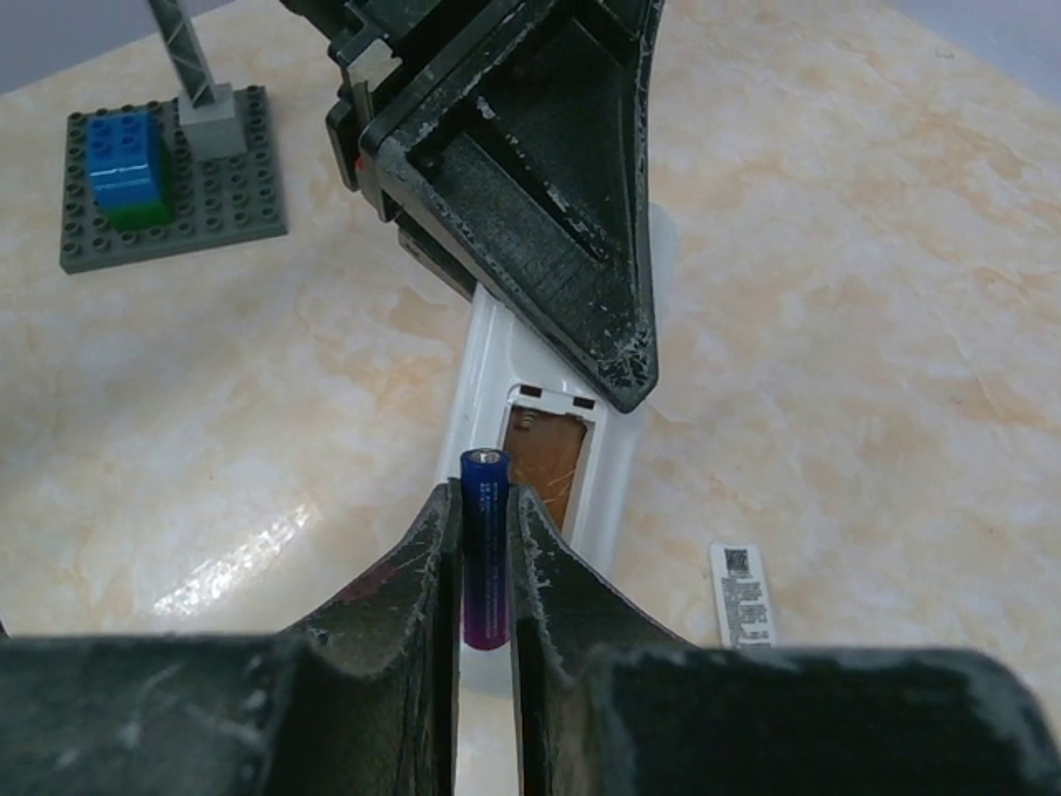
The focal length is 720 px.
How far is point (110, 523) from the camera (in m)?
0.340
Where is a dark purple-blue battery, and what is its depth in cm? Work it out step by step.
Position in the image: (484, 465)
Opposite edges: (485, 450), (485, 649)
Apparent size = 649 - 450 = 199 px
Physical size ≈ 3.8 cm
Depth = focal length * physical size / apparent size = 720 * 3.8 / 199 = 13.7 cm
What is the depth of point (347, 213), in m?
0.437
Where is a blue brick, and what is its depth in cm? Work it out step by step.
Position in the image: (123, 145)
Opposite edges: (125, 113), (125, 206)
Apparent size = 206 - 113 = 93 px
Physical size ≈ 5.4 cm
Depth = focal length * physical size / apparent size = 720 * 5.4 / 93 = 41.8 cm
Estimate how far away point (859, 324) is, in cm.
40.4
